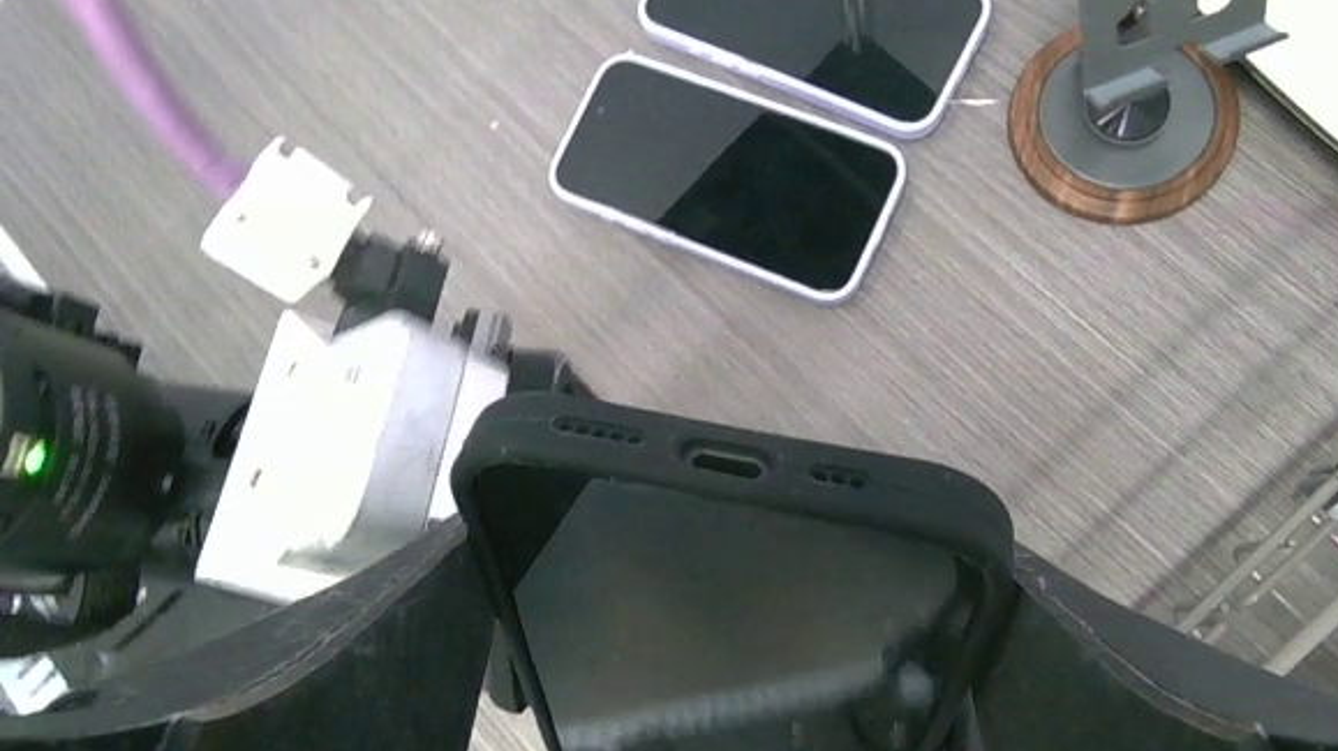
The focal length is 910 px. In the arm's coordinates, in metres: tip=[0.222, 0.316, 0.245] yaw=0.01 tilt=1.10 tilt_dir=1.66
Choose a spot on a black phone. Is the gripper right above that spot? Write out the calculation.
Black phone: at (752, 618)
Spot straight below the gripper: (725, 547)
Error right in the picture: about 0.008 m
Error up in the picture: about -0.012 m
Picture right, in the arm's axes = (cos(yaw), sin(yaw)) = (cos(0.01), sin(0.01)) = (1.000, 0.010)
Picture up, in the arm's axes = (-sin(yaw), cos(yaw)) = (-0.010, 1.000)
Move = error right * picture right + error up * picture up = 0.008 * (1.000, 0.010) + (-0.012) * (-0.010, 1.000) = (0.008, -0.012) m
New position = tip + move = (0.222, 0.316) + (0.008, -0.012) = (0.230, 0.304) m
Distance to move = sqrt(0.008^2 + (-0.012)^2) = 0.014 m
Lined up (within 0.02 m)? 0.014 < 0.02, so yes
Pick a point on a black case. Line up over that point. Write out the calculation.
Black case: at (551, 433)
Spot straight below the gripper: (725, 547)
Error right in the picture: about -0.015 m
Error up in the picture: about 0.010 m
Picture right, in the arm's axes = (cos(yaw), sin(yaw)) = (cos(0.01), sin(0.01)) = (1.000, 0.010)
Picture up, in the arm's axes = (-sin(yaw), cos(yaw)) = (-0.010, 1.000)
Move = error right * picture right + error up * picture up = -0.015 * (1.000, 0.010) + 0.010 * (-0.010, 1.000) = (-0.015, 0.010) m
New position = tip + move = (0.222, 0.316) + (-0.015, 0.010) = (0.207, 0.326) m
Distance to move = sqrt((-0.015)^2 + 0.010^2) = 0.018 m
Lined up before moving (within 0.02 m)? 0.018 < 0.02, so yes
